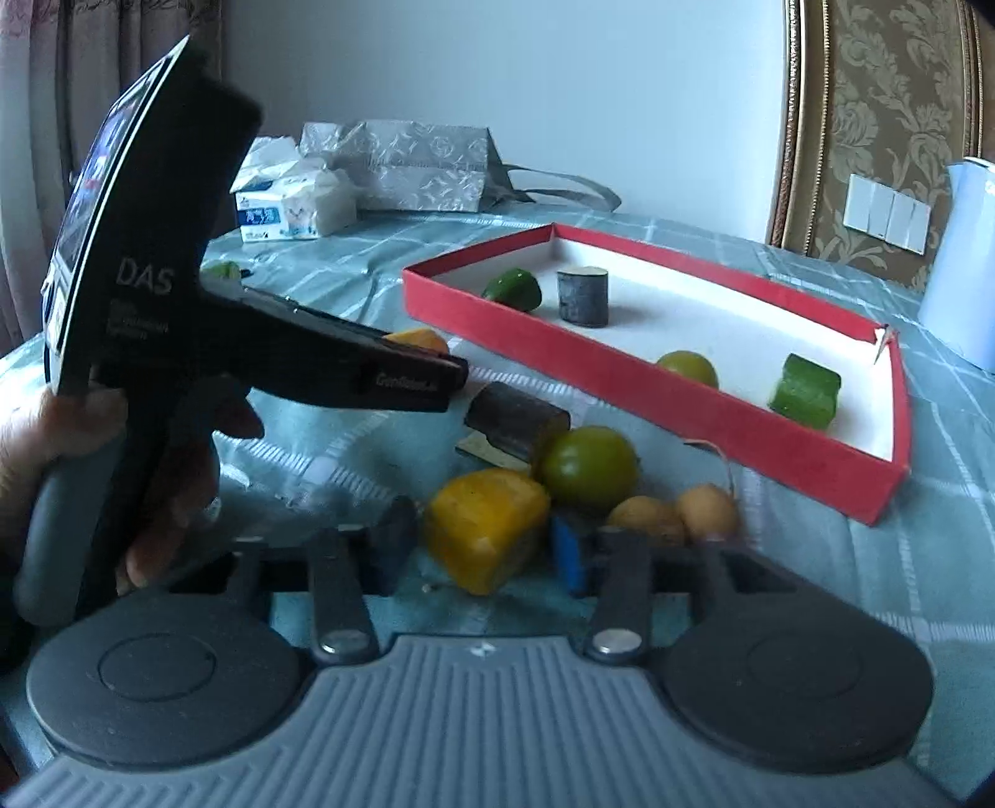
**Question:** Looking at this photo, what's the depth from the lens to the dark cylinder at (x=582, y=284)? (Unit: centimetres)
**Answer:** 28.8 centimetres

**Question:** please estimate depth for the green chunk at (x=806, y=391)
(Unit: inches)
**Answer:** 7.7 inches

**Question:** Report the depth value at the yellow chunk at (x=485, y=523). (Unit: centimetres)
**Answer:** 12.0 centimetres

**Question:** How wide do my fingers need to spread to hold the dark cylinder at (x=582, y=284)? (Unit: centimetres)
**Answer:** 3.2 centimetres

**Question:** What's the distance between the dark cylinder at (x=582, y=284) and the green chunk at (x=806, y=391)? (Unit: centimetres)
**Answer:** 15.4 centimetres

